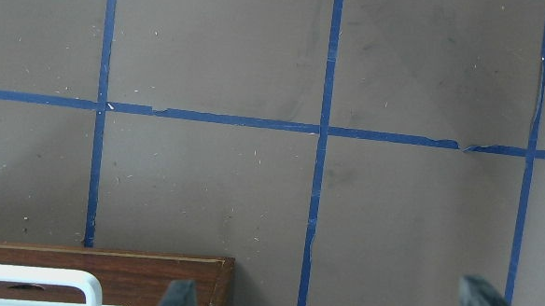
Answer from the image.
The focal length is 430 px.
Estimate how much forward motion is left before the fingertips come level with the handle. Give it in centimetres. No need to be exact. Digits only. 19
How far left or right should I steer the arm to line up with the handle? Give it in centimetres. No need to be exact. 19 left
